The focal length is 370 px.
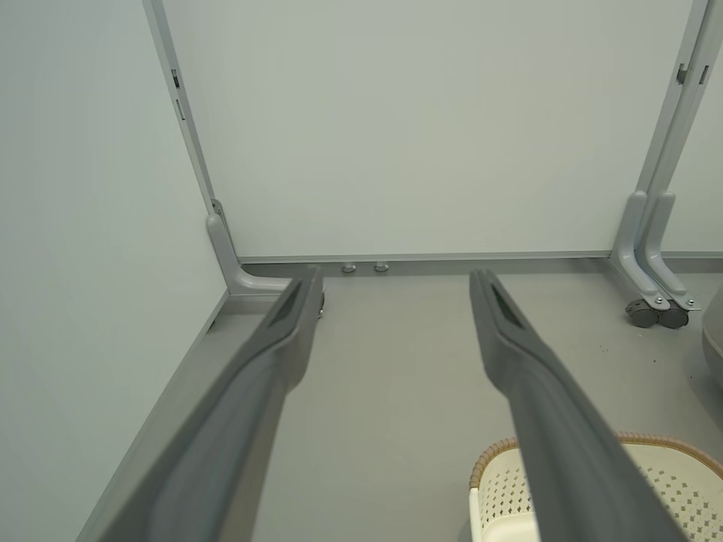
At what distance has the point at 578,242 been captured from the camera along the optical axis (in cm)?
85.0

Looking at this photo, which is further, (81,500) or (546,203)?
(546,203)

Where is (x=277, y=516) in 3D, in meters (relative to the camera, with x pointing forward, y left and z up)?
(0.526, 0.118, -0.347)

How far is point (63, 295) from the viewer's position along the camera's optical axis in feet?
1.379

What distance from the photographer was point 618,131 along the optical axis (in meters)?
0.703

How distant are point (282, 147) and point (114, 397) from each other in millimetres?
526

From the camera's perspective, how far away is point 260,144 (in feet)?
2.495

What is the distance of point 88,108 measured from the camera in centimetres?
44.5

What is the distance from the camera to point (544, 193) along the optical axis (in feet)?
2.582

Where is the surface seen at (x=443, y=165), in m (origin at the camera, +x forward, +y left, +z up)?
(0.767, -0.177, 0.226)

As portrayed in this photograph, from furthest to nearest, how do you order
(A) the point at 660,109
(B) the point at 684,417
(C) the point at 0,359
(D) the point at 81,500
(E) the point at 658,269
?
(E) the point at 658,269, (A) the point at 660,109, (B) the point at 684,417, (D) the point at 81,500, (C) the point at 0,359

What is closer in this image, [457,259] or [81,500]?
[81,500]

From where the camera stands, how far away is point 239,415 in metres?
0.066

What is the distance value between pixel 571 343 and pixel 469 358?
0.220 meters

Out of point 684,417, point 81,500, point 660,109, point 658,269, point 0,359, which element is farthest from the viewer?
point 658,269

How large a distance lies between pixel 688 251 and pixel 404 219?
2.341 ft

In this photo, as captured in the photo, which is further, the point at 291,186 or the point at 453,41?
the point at 291,186

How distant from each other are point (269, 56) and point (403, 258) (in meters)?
0.514

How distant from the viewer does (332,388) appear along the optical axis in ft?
2.272

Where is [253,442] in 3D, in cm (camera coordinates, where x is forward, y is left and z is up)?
(6.5, 1.9, -3.0)

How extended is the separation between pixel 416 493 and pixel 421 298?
1.431ft

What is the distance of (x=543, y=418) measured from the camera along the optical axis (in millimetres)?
65

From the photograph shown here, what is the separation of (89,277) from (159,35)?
402 millimetres
